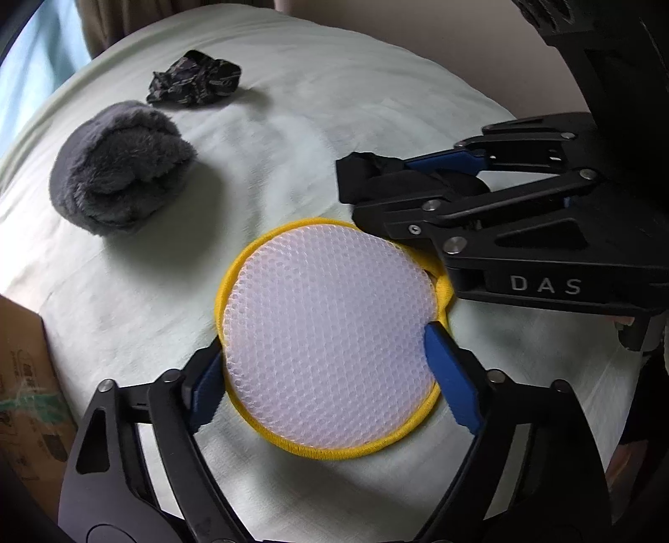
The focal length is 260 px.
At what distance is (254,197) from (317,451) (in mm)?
127

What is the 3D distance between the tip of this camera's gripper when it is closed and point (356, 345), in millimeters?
36

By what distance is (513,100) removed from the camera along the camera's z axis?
0.955 feet

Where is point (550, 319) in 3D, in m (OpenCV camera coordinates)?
(0.130, 0.036, 0.111)

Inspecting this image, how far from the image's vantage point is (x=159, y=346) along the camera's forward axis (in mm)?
98

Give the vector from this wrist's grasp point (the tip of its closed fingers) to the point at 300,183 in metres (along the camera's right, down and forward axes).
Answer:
(-0.018, -0.077, 0.007)

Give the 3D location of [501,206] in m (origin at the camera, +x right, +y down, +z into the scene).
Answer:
(0.050, -0.016, 0.065)

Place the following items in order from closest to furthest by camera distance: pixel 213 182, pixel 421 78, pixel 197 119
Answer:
1. pixel 213 182
2. pixel 197 119
3. pixel 421 78

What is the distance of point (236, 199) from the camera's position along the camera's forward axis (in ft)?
0.43

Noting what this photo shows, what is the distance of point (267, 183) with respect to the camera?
5.40 inches

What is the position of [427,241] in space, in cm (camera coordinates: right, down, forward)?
(3.6, -0.7, 9.6)

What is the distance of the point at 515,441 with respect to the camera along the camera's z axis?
83 millimetres

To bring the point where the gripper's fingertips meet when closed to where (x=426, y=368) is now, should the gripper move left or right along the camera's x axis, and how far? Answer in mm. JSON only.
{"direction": "right", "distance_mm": 39}

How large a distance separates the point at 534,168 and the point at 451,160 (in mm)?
44

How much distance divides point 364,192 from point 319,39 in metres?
0.29

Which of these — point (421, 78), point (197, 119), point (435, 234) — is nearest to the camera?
point (435, 234)

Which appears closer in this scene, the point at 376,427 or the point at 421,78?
the point at 376,427

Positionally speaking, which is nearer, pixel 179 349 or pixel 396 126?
pixel 179 349

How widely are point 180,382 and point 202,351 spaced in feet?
0.07

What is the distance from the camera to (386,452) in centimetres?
8.5

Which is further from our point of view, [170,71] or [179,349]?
[170,71]

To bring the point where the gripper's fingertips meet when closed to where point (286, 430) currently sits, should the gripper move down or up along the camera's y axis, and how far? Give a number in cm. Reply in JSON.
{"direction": "down", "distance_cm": 3.2}

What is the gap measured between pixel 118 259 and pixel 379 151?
0.572ft

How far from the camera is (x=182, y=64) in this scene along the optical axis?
0.513 ft

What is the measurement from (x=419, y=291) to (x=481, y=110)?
0.22m

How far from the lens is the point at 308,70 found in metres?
0.20

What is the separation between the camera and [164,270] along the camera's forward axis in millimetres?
113
